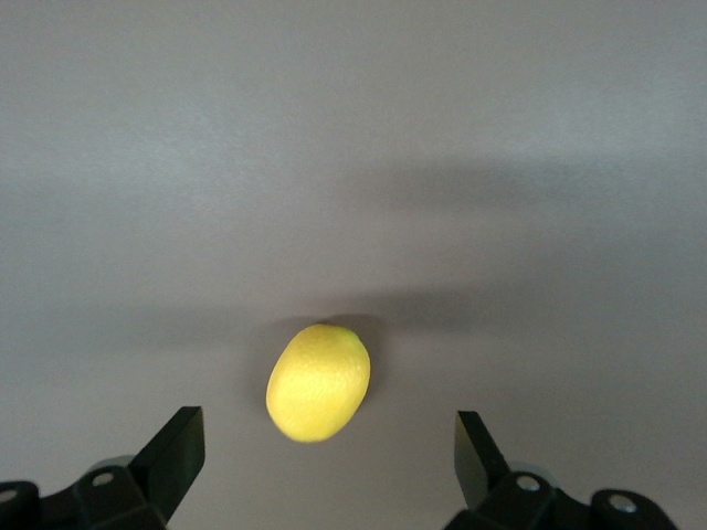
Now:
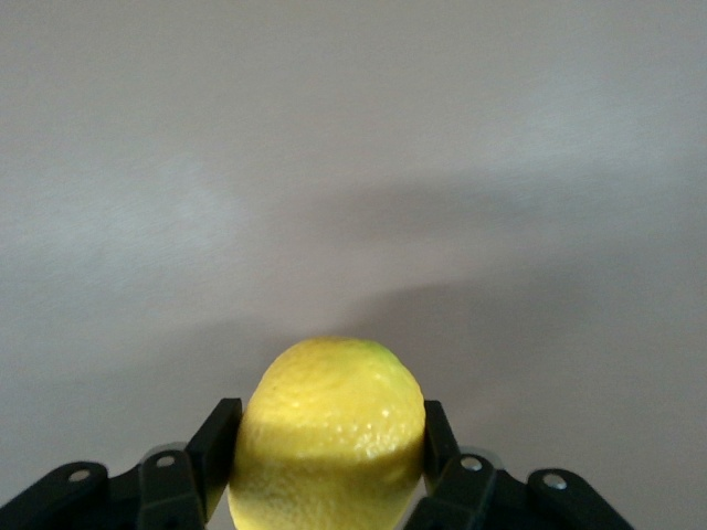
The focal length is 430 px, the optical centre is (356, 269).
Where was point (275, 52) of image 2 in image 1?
[461, 37]
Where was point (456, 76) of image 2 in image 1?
[600, 72]
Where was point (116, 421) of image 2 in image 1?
[293, 311]
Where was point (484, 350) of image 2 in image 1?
[579, 295]
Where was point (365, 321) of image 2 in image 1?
[492, 260]
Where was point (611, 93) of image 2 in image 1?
out of view
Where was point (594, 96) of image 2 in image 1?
out of view
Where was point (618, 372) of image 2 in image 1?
[682, 327]
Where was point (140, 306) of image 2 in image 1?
[325, 226]
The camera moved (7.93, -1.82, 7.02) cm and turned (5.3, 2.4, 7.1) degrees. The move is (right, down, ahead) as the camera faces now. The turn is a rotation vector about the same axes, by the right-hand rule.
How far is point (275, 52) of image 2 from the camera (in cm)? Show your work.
Same point in image 1: (461, 37)
Lens distortion: small
Corrected for the turn = (461, 37) rotated by (-5.3, -2.4, -7.1) degrees = (412, 78)
Parallax in x = 412 - 275 = 137 px
Pixels from centre = 412 - 356 = 56 px
Depth = (focal length * move right - pixels from centre * move ahead) / parallax = (430 * 7.93 - 56 * 7.02) / 137 = (3409.9 - 393.12) / 137 = 3016.78 / 137 = 22.0 cm
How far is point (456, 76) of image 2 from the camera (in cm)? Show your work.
Same point in image 1: (600, 72)
Lens distortion: small
Corrected for the turn = (600, 72) rotated by (-5.3, -2.4, -7.1) degrees = (546, 96)
Parallax in x = 546 - 456 = 90 px
Pixels from centre = 546 - 356 = 190 px
Depth = (focal length * move right - pixels from centre * move ahead) / parallax = (430 * 7.93 - 190 * 7.02) / 90 = (3409.9 - 1333.8) / 90 = 2076.1 / 90 = 23.1 cm
